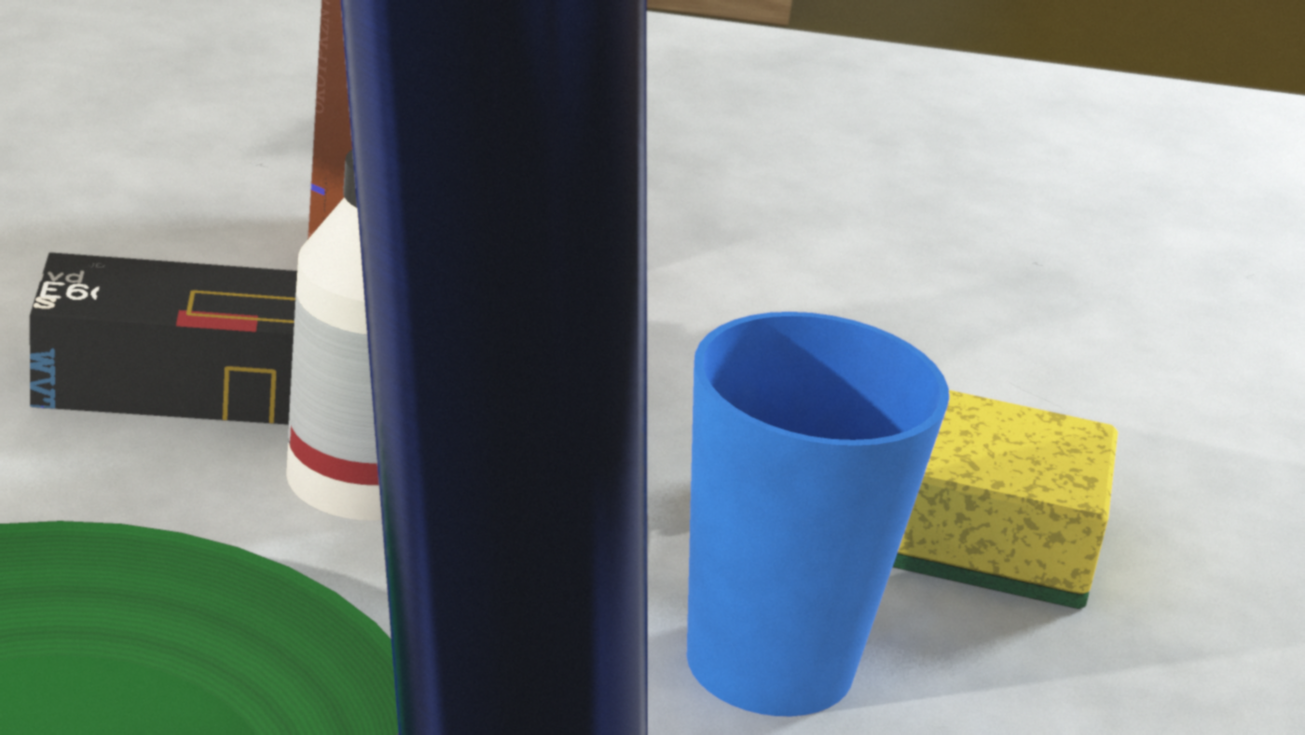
- The cup seen at (800,500) and point (776,135): which one is nearer to the camera?
- The cup seen at (800,500)
- How much distance separates the camera from point (678,60)?
- 128.3 centimetres
- From the camera's point of view, which is nearer: point (1148,247) or point (413,182)?
- Point (413,182)
- I'd like the distance from the camera to point (334,626).
- 80.4 centimetres
- distance the cup seen at (800,500) and point (727,171)
- 42.9 centimetres
